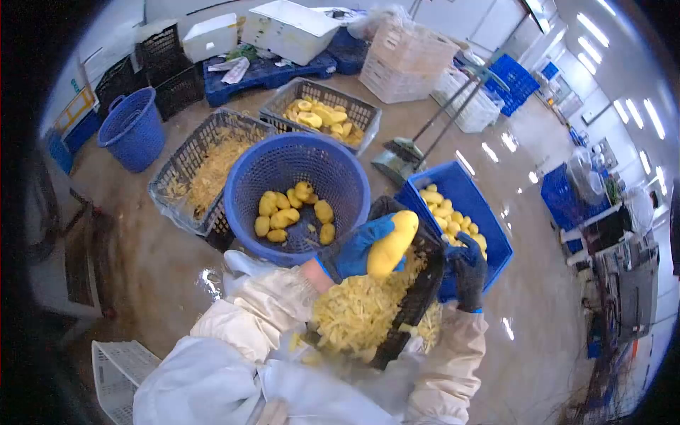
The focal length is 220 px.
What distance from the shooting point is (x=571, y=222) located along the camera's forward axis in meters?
1.397

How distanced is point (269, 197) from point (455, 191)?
0.946 m

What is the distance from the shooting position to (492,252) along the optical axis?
0.992 meters

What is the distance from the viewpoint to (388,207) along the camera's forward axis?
2.568ft

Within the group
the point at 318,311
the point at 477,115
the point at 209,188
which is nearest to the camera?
the point at 318,311

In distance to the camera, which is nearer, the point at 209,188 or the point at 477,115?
the point at 209,188

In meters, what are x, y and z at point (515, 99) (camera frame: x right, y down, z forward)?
(2.189, -1.746, 2.013)

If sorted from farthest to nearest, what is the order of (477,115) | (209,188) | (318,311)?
(477,115)
(209,188)
(318,311)

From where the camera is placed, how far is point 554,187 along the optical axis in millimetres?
1611

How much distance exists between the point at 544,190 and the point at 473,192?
161.1 cm

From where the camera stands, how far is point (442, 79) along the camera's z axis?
1.544 m

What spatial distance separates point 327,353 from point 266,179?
26.48 inches

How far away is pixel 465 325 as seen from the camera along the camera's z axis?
35.9 cm

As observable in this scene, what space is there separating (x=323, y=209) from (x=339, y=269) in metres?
0.669

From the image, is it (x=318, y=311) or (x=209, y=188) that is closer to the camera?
(x=318, y=311)

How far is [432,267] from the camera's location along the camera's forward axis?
2.573ft

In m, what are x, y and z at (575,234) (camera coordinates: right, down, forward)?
(2.211, 0.075, 1.341)

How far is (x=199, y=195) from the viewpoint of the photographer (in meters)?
0.834

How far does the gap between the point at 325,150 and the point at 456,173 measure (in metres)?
0.710

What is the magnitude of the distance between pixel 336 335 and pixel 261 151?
63.1cm

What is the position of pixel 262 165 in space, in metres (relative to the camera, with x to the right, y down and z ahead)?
(-0.348, -0.226, 0.724)

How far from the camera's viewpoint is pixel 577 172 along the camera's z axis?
48.30 inches
